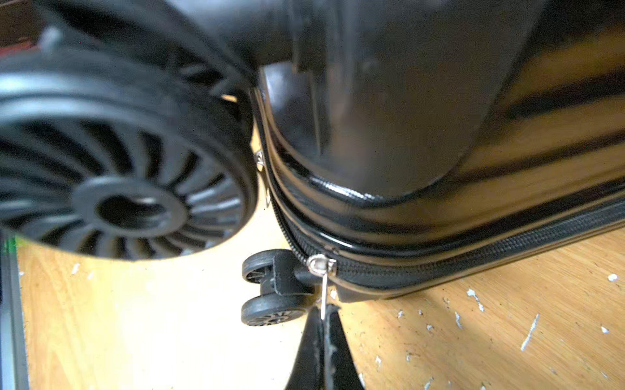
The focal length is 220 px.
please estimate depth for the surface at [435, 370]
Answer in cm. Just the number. 15.9
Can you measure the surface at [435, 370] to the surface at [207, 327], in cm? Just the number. 18.6
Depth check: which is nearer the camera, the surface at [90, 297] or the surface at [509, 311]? surface at [509, 311]
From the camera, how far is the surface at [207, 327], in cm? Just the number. 19.4
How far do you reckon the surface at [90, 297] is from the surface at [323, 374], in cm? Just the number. 28.2
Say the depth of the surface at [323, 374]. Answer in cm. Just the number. 6.9
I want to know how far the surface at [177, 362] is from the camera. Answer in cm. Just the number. 18.3
